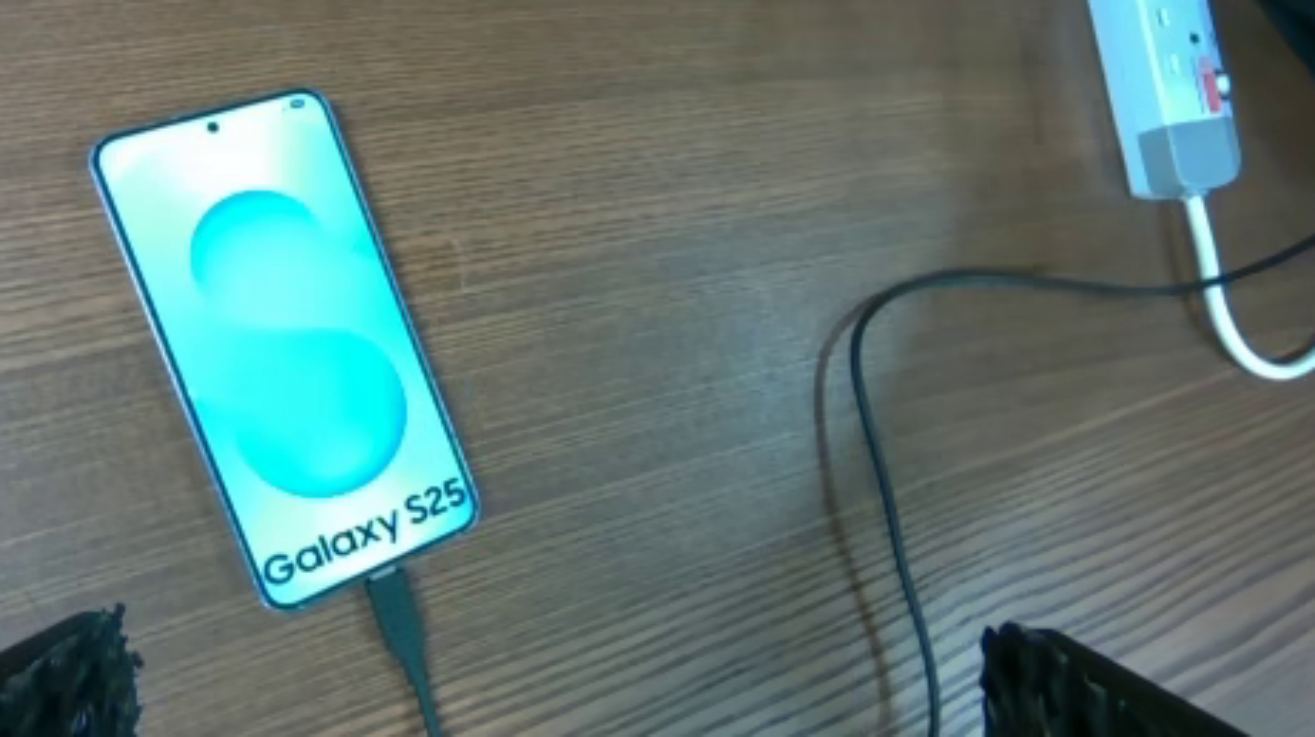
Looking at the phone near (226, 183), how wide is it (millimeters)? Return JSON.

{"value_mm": 69}

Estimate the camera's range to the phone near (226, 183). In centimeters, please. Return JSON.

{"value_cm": 27.0}

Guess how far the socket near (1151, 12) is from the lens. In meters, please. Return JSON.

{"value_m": 0.420}

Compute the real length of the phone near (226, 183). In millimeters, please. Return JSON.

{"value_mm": 144}

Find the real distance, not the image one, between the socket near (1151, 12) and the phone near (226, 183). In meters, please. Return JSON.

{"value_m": 0.409}

